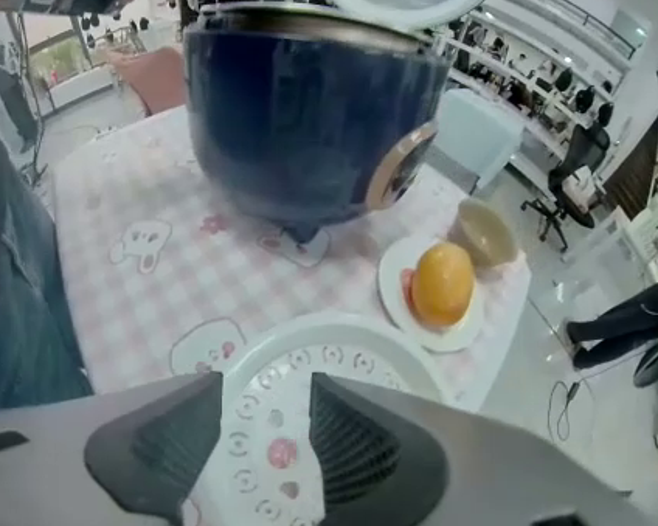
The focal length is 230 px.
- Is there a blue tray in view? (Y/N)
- N
